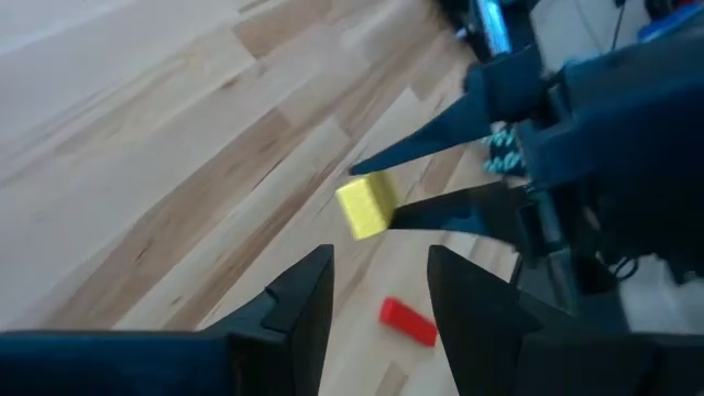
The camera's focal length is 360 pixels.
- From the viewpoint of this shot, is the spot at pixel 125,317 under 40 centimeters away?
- Yes
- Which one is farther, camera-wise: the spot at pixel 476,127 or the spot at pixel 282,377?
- The spot at pixel 476,127
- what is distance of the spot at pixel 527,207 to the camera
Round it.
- 15 centimeters
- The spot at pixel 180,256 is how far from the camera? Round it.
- 28 centimeters
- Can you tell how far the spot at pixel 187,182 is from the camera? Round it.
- 29 centimeters
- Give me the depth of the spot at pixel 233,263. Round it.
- 30 centimeters
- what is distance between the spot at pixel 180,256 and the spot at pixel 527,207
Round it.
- 25 centimeters
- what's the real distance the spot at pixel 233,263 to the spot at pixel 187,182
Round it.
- 8 centimeters
